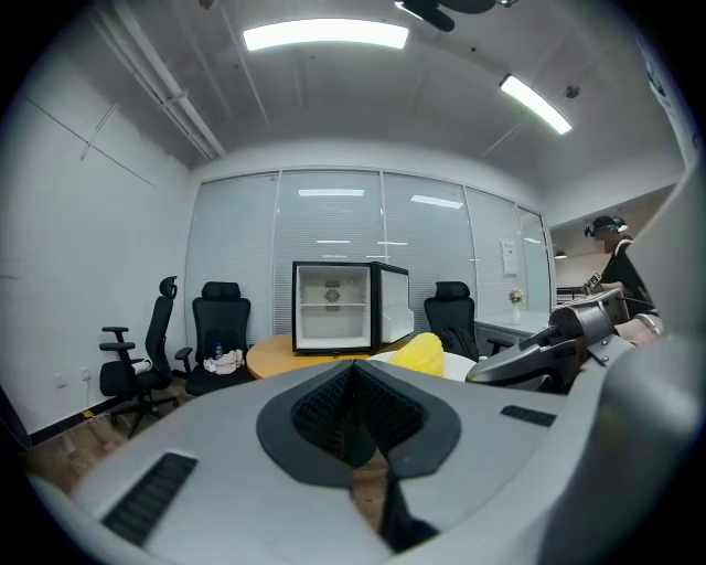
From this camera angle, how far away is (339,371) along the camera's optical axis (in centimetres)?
9.1

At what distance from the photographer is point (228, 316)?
1.183m

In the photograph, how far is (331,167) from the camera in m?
1.565

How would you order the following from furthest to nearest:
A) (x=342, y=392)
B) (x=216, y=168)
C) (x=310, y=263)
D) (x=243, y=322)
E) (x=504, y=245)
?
(x=504, y=245), (x=216, y=168), (x=243, y=322), (x=310, y=263), (x=342, y=392)

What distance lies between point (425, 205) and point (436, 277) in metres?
0.787

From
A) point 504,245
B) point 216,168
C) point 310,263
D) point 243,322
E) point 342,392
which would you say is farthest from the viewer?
point 504,245

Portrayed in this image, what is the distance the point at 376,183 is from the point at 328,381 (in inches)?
74.16

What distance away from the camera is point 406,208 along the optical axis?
160.6cm

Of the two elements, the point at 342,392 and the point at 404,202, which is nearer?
the point at 342,392

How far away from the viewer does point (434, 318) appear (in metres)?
1.270

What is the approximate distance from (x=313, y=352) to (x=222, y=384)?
0.762 meters

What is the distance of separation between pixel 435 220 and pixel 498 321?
121.7 centimetres

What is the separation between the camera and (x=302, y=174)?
1.539 metres

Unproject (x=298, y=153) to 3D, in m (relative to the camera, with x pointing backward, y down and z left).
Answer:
(-1.559, -1.422, 0.617)

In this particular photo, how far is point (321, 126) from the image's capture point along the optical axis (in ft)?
5.321

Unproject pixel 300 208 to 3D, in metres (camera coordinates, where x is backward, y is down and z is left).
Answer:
(-1.494, -0.697, 0.508)

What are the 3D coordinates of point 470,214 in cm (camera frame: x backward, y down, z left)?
(-169.3, -79.2, -141.8)

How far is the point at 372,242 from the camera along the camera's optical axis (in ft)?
5.003

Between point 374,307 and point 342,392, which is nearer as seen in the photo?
point 342,392

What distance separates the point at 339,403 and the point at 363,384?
1.9 cm

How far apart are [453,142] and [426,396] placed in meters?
3.071

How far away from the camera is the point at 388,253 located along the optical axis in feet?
5.023

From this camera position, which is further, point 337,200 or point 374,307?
point 337,200
